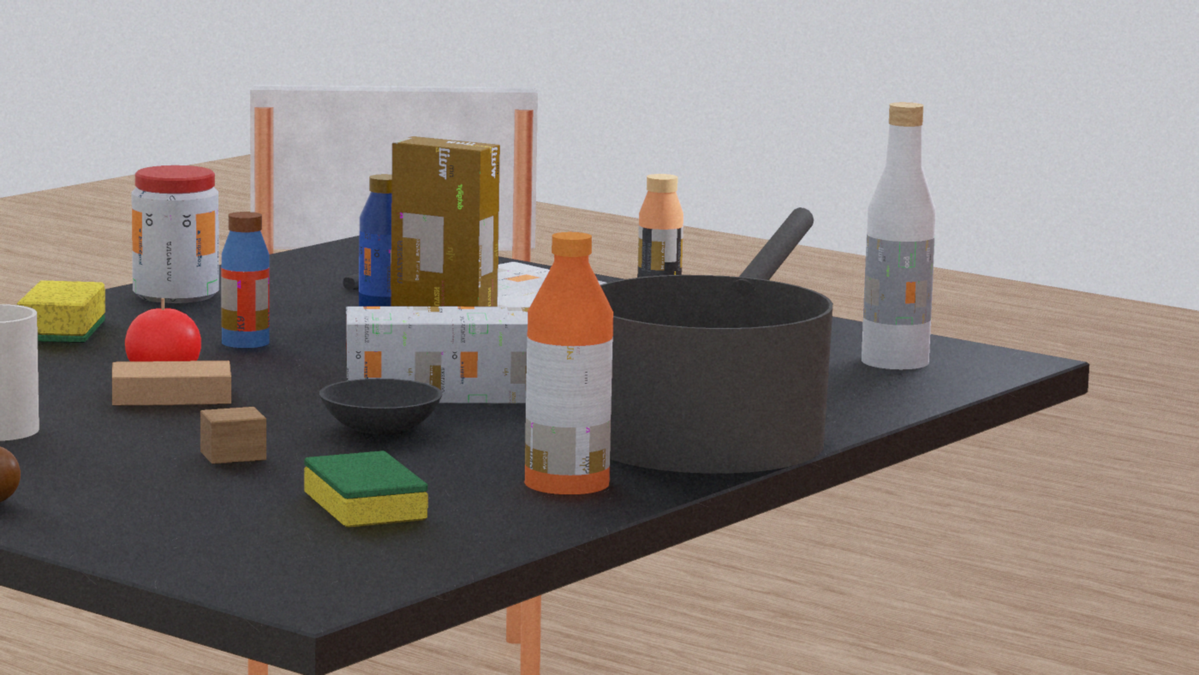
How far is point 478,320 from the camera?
2623mm

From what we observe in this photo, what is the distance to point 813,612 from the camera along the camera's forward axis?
498.5 centimetres

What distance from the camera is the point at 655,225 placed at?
3018 millimetres

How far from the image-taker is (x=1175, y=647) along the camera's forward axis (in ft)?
15.925

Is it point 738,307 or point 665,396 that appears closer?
point 665,396

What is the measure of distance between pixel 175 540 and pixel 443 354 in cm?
44.2

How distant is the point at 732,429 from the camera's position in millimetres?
2424

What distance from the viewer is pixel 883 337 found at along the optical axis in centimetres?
277.6

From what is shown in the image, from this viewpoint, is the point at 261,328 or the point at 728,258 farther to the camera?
the point at 728,258

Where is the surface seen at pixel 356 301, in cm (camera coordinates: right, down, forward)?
(-23.1, -3.5, 300.2)

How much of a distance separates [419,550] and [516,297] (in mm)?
787

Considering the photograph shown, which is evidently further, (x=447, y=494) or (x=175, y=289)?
(x=175, y=289)

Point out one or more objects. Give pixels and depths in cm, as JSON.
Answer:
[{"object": "bottle", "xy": [900, 251], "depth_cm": 275.5}]

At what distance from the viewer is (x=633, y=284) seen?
2.576 m

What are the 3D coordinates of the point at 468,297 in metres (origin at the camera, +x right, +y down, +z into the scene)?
(-0.119, -0.036, 2.844)

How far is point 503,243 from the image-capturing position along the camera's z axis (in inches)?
183.87

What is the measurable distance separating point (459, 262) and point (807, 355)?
1.629 ft

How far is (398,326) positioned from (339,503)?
0.359 meters
